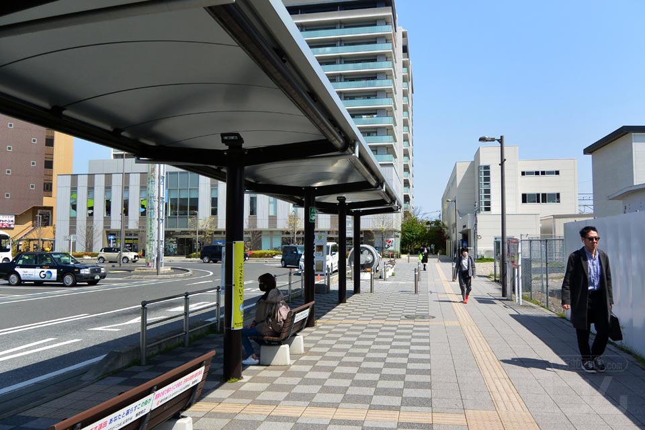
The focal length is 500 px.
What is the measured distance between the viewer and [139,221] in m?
60.8

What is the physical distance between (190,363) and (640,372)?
5.85 m

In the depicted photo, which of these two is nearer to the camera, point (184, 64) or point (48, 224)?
point (184, 64)

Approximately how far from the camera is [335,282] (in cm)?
2409

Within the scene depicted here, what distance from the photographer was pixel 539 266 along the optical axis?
53.6 feet

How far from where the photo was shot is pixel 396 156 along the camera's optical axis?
74688 millimetres

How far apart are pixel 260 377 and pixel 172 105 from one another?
3.62 m

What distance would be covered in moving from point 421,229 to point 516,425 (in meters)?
70.2

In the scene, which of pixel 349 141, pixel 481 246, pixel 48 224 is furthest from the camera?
pixel 48 224

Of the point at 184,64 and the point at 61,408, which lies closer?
the point at 184,64

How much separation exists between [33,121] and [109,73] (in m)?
1.31

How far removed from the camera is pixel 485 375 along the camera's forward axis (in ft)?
21.5

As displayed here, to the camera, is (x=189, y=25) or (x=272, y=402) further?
(x=272, y=402)

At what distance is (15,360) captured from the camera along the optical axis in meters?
8.13

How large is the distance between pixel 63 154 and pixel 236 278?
250 feet

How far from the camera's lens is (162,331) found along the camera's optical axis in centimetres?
963

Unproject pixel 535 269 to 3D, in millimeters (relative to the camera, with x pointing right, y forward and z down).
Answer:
(7374, 17406, 1876)

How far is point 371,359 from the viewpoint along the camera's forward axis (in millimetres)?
7578

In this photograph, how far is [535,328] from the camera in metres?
10.5

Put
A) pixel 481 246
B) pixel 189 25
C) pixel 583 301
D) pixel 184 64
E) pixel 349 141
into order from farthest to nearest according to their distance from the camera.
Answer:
pixel 481 246 > pixel 349 141 > pixel 583 301 > pixel 184 64 > pixel 189 25

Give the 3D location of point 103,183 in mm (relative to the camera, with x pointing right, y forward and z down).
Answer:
(-26496, 60812, -3867)

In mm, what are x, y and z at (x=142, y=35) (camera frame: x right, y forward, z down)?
(-1313, 3668, -1313)

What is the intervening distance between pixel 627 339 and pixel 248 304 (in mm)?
10784
